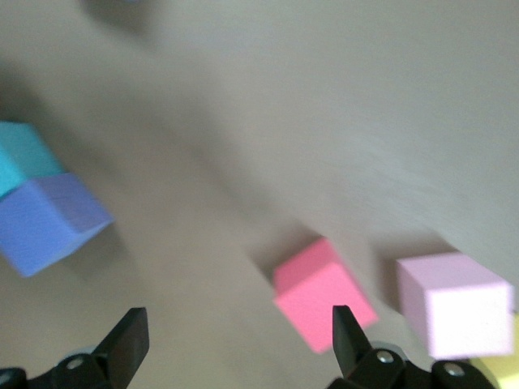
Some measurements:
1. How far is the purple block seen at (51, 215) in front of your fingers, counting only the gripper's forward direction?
3.5 inches
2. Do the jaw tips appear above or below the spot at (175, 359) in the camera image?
above
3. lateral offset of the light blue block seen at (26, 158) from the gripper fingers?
left 7.4 inches
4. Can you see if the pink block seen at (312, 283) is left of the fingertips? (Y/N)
N
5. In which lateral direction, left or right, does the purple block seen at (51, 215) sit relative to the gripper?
left
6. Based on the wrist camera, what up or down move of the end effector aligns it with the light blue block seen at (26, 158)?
up 3.1 inches
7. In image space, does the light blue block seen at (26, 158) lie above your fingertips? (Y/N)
Y
